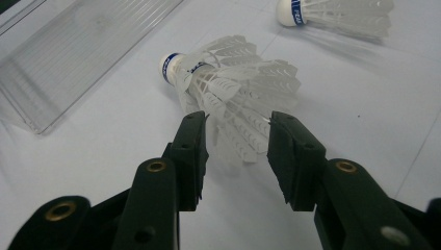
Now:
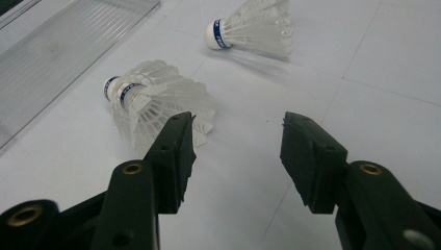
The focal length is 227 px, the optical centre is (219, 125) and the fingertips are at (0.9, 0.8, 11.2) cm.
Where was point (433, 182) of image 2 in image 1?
out of view
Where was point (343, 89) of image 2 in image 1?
out of view
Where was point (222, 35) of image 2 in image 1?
[301, 10]
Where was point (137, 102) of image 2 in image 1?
[217, 87]
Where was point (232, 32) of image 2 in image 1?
[316, 6]
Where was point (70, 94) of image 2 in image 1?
[119, 70]
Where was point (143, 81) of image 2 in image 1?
[207, 60]
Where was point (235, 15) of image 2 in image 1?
out of view
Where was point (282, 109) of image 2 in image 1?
[376, 104]
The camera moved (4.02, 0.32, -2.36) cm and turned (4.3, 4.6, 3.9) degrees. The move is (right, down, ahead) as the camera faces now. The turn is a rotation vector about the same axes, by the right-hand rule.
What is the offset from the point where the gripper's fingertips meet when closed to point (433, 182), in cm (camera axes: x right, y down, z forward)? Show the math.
Same point in image 1: out of view, so can't triangulate
Depth ≈ 13.1 cm
Right of the camera ≈ 12.5 cm
Down from the camera ≈ 3.3 cm
From the fingertips = (right, down, depth) − fingertips = (12.5, 3.3, 13.1) − (0.9, 0.8, 11.2) = (11.6, 2.5, 1.9) cm
Is that point where the fingertips would close? no
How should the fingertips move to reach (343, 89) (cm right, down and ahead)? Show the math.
Same point in image 1: out of view, so can't triangulate
Depth ≈ 17.5 cm
Right of the camera ≈ 9.7 cm
Down from the camera ≈ -2.9 cm
From the fingertips = (right, down, depth) − fingertips = (9.7, -2.9, 17.5) − (0.9, 0.8, 11.2) = (8.8, -3.7, 6.3) cm
Is that point where the fingertips would close? no
